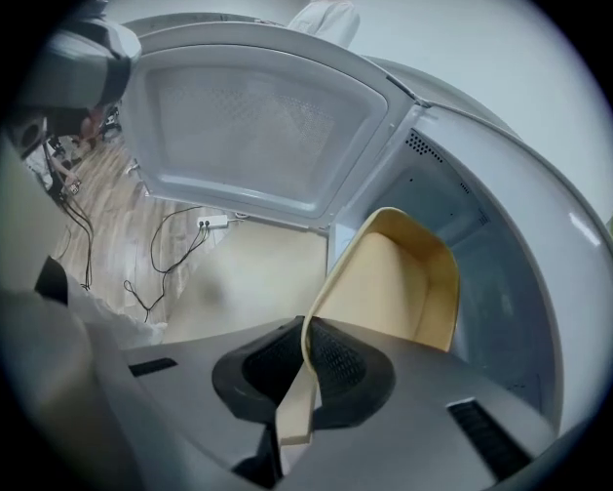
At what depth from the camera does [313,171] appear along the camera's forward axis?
185mm

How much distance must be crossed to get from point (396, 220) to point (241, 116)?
0.20m

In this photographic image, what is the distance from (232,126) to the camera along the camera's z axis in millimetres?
129

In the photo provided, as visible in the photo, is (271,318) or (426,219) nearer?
(271,318)

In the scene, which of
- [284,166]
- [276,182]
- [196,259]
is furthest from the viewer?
[196,259]

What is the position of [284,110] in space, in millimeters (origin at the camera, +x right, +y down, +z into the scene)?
(-23, -138, 119)

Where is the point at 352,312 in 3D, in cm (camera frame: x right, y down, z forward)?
(4.6, 6.7, 13.6)

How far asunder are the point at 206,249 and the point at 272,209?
2.940 feet

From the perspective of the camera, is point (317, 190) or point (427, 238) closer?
point (427, 238)

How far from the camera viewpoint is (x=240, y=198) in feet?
0.70

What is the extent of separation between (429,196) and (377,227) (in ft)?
0.42

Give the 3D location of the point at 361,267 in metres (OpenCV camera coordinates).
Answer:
(0.057, 0.024, 0.148)

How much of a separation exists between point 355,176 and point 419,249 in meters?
0.12

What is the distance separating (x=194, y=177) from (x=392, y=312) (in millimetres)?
326

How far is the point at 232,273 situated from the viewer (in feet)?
0.66

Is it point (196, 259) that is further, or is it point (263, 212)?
point (196, 259)

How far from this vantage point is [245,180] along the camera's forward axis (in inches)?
7.70

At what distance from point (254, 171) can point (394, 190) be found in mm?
197

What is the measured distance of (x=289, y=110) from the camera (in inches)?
4.67

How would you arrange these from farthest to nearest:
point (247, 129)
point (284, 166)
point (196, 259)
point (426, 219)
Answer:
point (196, 259) > point (426, 219) > point (284, 166) > point (247, 129)

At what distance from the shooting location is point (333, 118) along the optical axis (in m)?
0.12

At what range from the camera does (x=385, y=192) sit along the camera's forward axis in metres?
0.19

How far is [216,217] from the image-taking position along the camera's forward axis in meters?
0.98
